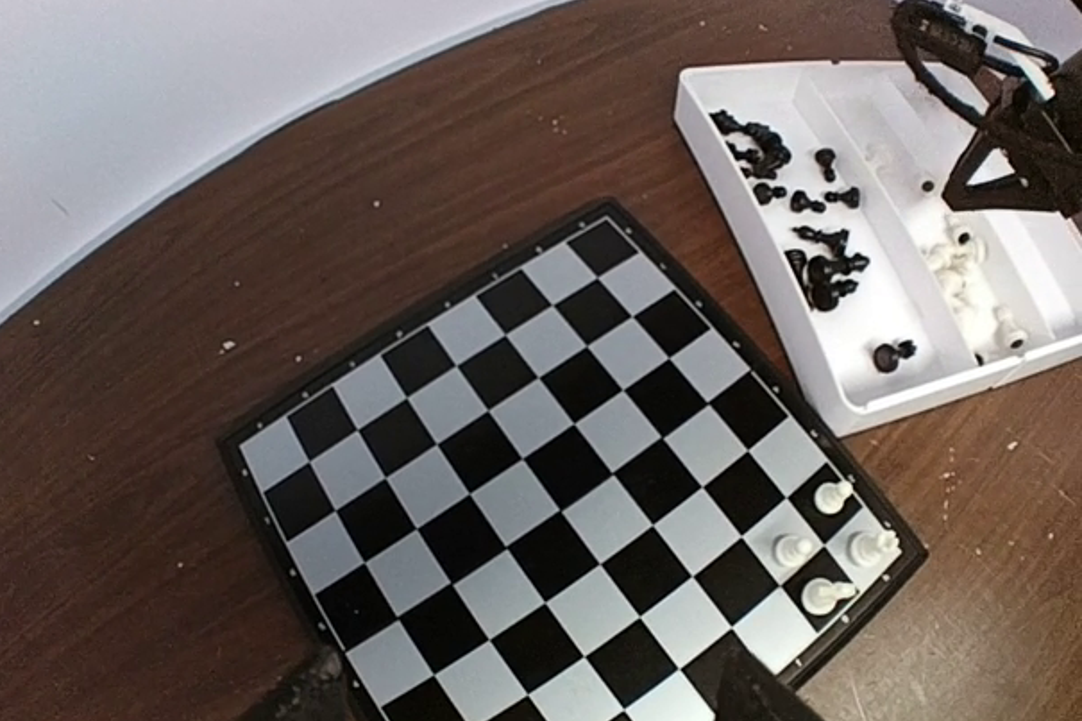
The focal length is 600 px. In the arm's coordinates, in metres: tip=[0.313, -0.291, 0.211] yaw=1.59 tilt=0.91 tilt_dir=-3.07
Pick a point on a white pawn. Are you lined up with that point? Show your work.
White pawn: pixel (821, 594)
Spot straight below the gripper: (556, 670)
Error right in the image ≈ 0.125 m
Error up in the image ≈ 0.026 m
Image right, in the arm's axes = (cos(yaw), sin(yaw)) = (cos(1.59), sin(1.59)) = (-0.019, 1.000)
Image up, in the arm's axes = (-sin(yaw), cos(yaw)) = (-1.000, -0.019)
Move = error right × image right + error up × image up = 0.125 × (-0.019, 1.000) + 0.026 × (-1.000, -0.019) = (-0.028, 0.125) m
Goal = tip + move = (0.313, -0.291) + (-0.028, 0.125) = (0.285, -0.166) m
Length of the move = √((-0.028)² + 0.125²) = 0.128 m
Lined up (within 0.02 m)? 0.128 ≥ 0.02, so no
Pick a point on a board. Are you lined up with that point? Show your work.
Board: pixel (523, 501)
Spot straight below the gripper: (556, 670)
Error right in the image ≈ -0.016 m
Error up in the image ≈ 0.081 m
Image right, in the arm's axes = (cos(yaw), sin(yaw)) = (cos(1.59), sin(1.59)) = (-0.019, 1.000)
Image up, in the arm's axes = (-sin(yaw), cos(yaw)) = (-1.000, -0.019)
Move = error right × image right + error up × image up = -0.016 × (-0.019, 1.000) + 0.081 × (-1.000, -0.019) = (-0.081, -0.018) m
Goal = tip + move = (0.313, -0.291) + (-0.081, -0.018) = (0.232, -0.309) m
Length of the move = √((-0.081)² + (-0.018)²) = 0.083 m
Lined up (within 0.02 m)? 0.083 ≥ 0.02, so no
